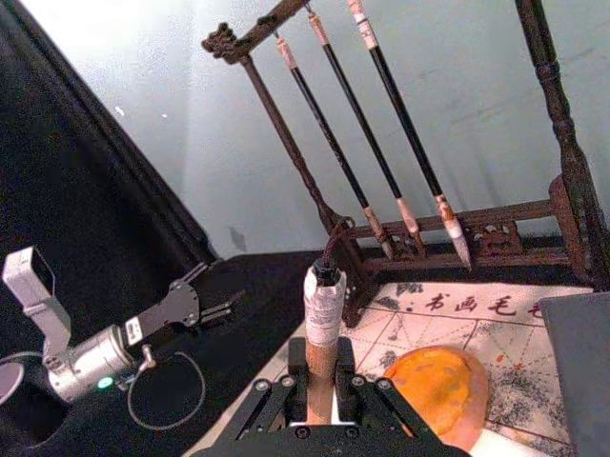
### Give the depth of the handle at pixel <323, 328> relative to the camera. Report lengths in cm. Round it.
13 cm.

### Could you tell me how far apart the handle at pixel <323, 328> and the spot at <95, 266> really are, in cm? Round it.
93 cm.

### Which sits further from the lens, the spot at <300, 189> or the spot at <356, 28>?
The spot at <300, 189>.

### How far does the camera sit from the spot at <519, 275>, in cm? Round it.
39 cm.

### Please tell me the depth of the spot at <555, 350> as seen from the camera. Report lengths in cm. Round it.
23 cm.

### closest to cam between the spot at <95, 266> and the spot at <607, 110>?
The spot at <607, 110>.

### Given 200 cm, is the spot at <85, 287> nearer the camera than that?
Yes.

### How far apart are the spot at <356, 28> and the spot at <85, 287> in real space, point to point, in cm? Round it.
82 cm.

